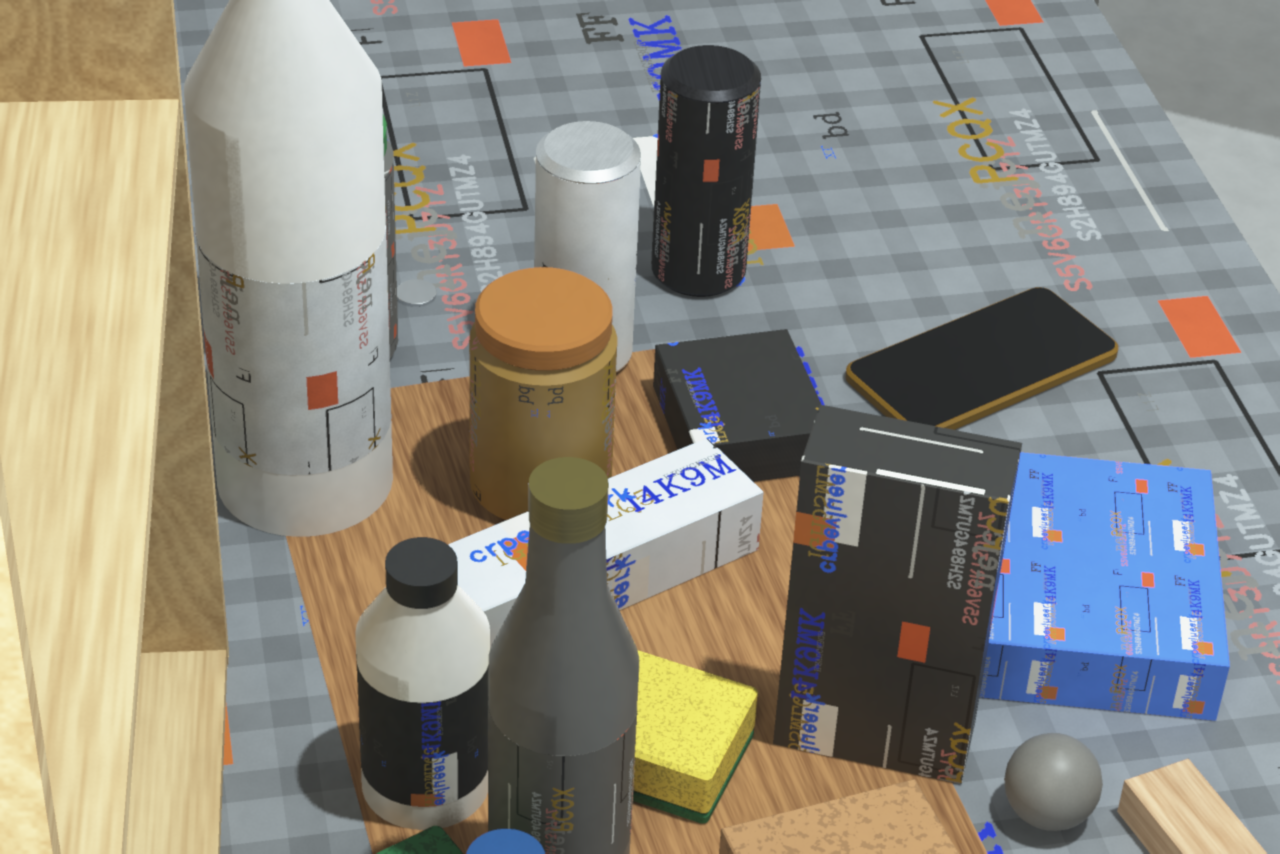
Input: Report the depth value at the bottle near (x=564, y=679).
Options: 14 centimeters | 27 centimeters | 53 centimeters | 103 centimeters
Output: 103 centimeters
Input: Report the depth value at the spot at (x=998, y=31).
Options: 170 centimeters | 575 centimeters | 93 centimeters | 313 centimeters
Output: 170 centimeters
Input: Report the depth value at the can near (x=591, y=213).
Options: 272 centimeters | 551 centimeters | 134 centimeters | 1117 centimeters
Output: 134 centimeters
